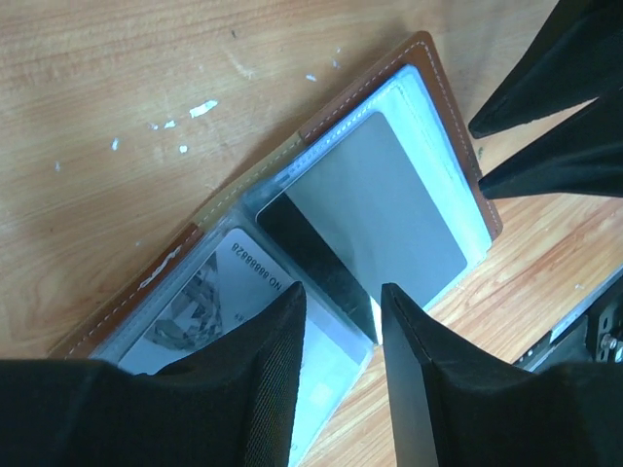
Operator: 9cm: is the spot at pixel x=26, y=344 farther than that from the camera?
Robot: Yes
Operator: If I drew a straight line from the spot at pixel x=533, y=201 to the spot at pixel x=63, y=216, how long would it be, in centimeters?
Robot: ~22.7cm
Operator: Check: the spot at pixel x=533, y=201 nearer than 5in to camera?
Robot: No
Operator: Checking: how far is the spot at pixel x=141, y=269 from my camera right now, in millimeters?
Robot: ~131mm
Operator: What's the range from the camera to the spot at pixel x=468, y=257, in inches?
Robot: ~7.1in
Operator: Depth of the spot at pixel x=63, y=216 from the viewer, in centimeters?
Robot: ~11.6cm
